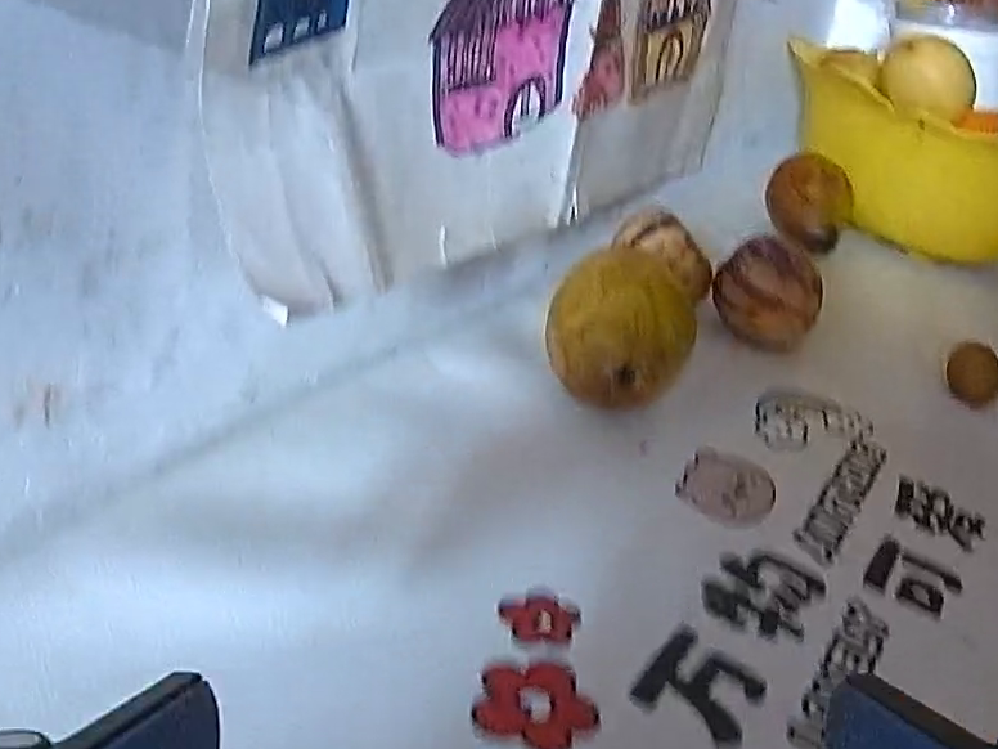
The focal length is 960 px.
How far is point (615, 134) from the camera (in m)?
0.412
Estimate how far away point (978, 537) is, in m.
0.321
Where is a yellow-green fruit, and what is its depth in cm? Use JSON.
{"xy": [624, 328], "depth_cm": 31.4}
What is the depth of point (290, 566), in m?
0.249
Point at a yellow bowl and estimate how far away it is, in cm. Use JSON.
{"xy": [945, 194], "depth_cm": 50.3}
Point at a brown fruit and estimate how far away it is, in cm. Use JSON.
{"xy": [767, 287], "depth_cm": 38.9}
